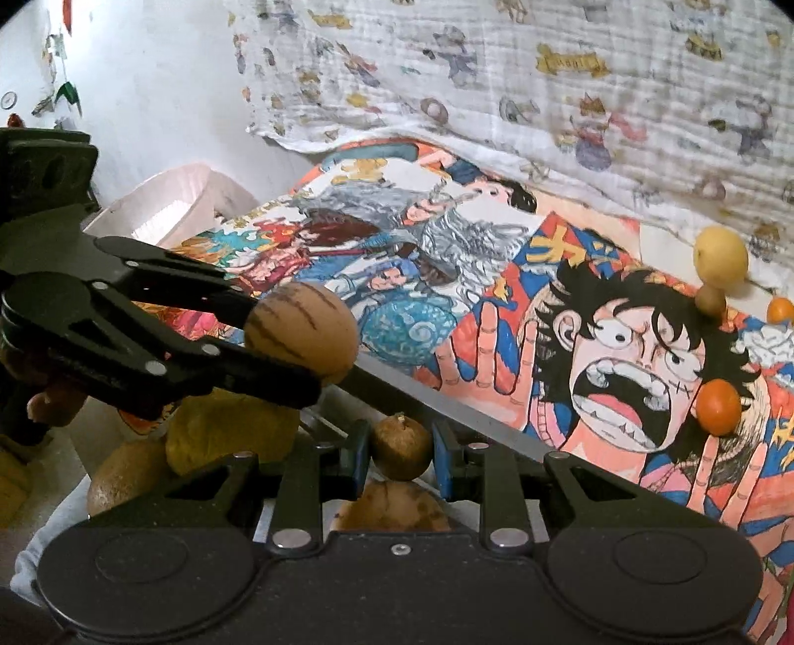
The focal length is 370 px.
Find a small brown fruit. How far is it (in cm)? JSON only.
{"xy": [401, 444], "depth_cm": 13.1}
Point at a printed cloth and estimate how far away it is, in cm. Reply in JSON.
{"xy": [651, 110], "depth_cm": 23.3}
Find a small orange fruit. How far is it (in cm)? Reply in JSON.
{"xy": [715, 408], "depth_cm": 15.8}
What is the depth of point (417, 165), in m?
0.39
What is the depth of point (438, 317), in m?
0.25
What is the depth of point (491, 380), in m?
0.21
